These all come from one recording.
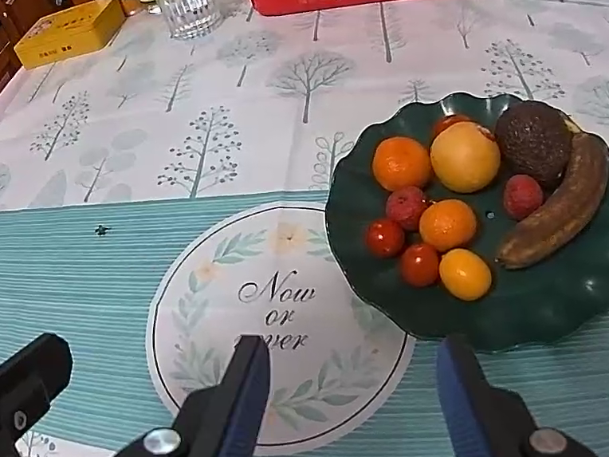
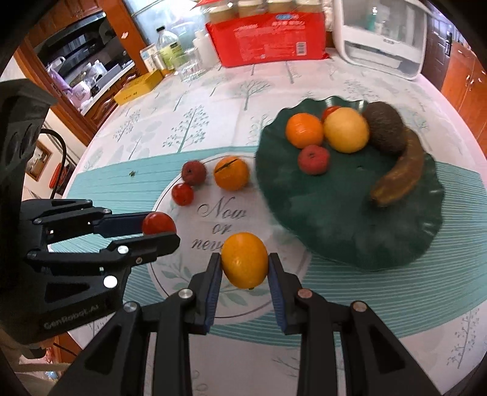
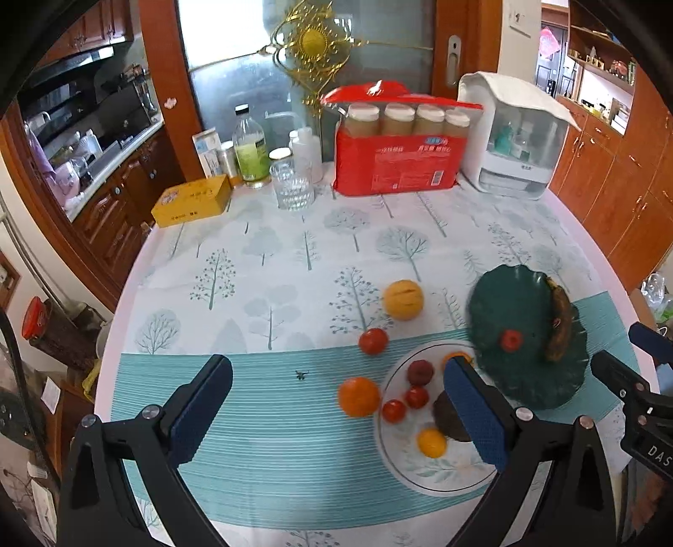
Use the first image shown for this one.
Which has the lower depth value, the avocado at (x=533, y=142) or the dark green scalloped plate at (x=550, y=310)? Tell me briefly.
Looks like the dark green scalloped plate.
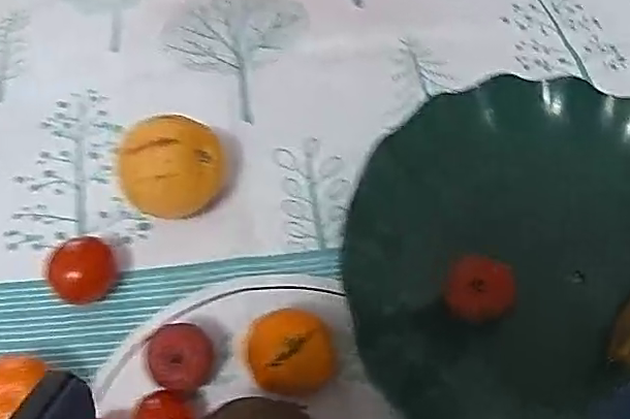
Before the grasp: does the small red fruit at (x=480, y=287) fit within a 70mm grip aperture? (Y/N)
Y.
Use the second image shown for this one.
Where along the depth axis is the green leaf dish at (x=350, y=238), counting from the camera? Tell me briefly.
Depth: 147mm.
